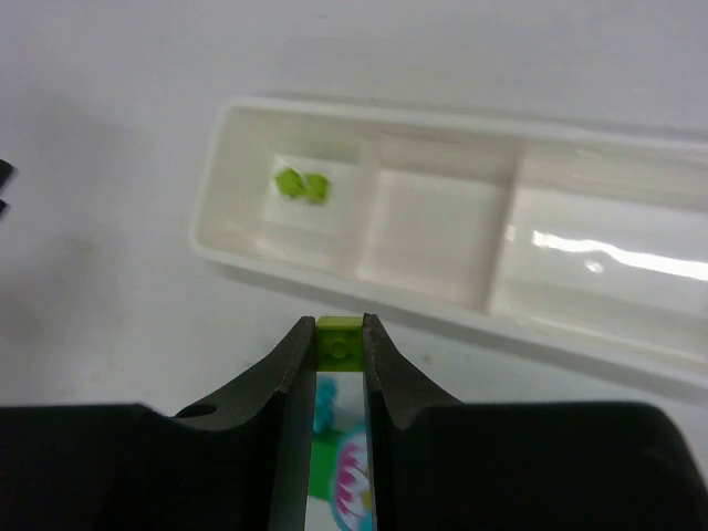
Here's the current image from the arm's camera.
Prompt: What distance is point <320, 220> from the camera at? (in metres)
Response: 0.296 metres

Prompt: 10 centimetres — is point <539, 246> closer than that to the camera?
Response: nope

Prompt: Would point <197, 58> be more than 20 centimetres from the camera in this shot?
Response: yep

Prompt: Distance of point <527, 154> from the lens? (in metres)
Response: 0.220 metres

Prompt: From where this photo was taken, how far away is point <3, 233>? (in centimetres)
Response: 41.0 centimetres

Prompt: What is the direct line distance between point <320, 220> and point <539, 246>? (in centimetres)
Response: 13.9 centimetres

